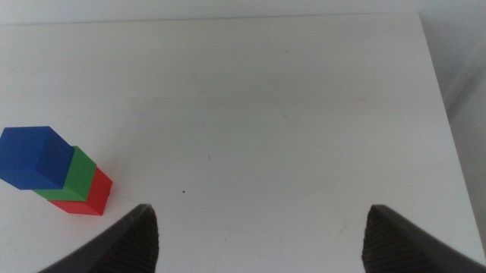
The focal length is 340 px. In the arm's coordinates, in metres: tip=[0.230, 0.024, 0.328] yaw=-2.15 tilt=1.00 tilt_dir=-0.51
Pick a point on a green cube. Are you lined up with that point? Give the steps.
Green cube: pixel (74, 190)
Going straight down, the gripper lands: below the image
Error right in the image ≈ -0.227 m
Error up in the image ≈ 0.144 m
Image right, in the arm's axes = (cos(yaw), sin(yaw)) = (cos(-2.15), sin(-2.15)) = (-0.547, -0.837)
Image up, in the arm's axes = (-sin(yaw), cos(yaw)) = (0.837, -0.547)
Move = error right * image right + error up * image up = -0.227 * (-0.547, -0.837) + 0.144 * (0.837, -0.547) = (0.245, 0.111) m
New position = tip + move = (0.230, 0.024) + (0.245, 0.111) = (0.475, 0.135) m
Distance to move = sqrt(0.245^2 + 0.111^2) = 0.269 m
Lined up (within 0.02 m)? 0.269 >= 0.02, so no
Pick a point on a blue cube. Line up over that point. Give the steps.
Blue cube: pixel (36, 152)
Going straight down, the gripper lands: below the image
Error right in the image ≈ -0.234 m
Error up in the image ≈ 0.152 m
Image right, in the arm's axes = (cos(yaw), sin(yaw)) = (cos(-2.15), sin(-2.15)) = (-0.547, -0.837)
Image up, in the arm's axes = (-sin(yaw), cos(yaw)) = (0.837, -0.547)
Move = error right * image right + error up * image up = -0.234 * (-0.547, -0.837) + 0.152 * (0.837, -0.547) = (0.255, 0.113) m
New position = tip + move = (0.230, 0.024) + (0.255, 0.113) = (0.485, 0.137) m
Distance to move = sqrt(0.255^2 + 0.113^2) = 0.279 m
Lined up before the move (within 0.02 m)? 0.279 >= 0.02, so no
